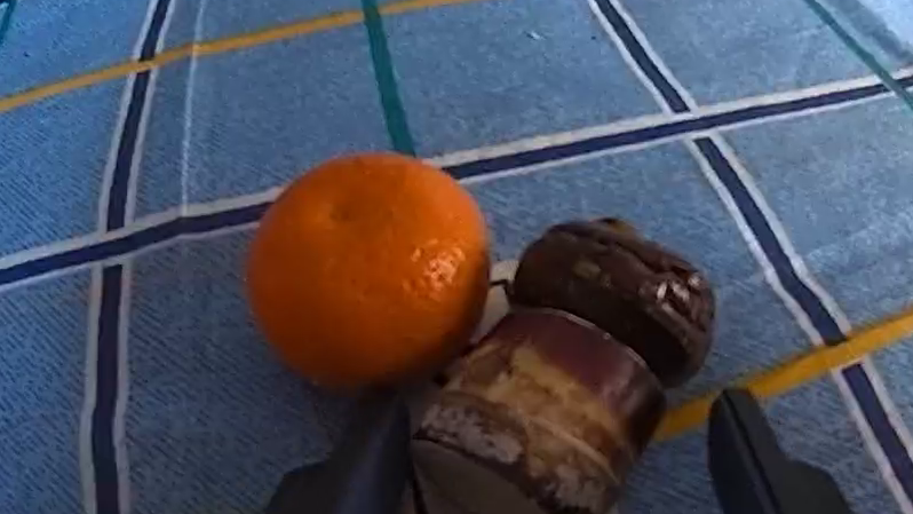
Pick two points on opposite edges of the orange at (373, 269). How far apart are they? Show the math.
Real size ≈ 4.4 cm
Endpoints: (246, 279), (489, 261)
Apparent size = √((489 - 246)² + (279 - 261)²) = 244 px
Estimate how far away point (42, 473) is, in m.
0.11
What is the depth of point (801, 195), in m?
0.17
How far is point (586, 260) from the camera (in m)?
0.12
